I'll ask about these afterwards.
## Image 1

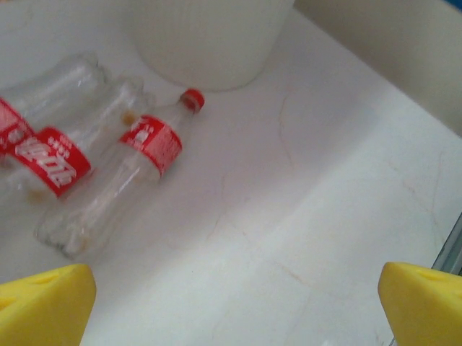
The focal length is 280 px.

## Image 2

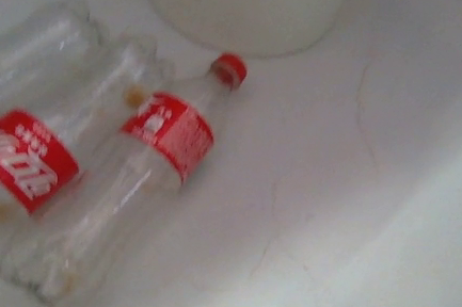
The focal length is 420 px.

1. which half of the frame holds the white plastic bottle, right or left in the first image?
left
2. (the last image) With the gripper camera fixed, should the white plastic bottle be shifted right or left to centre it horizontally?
right
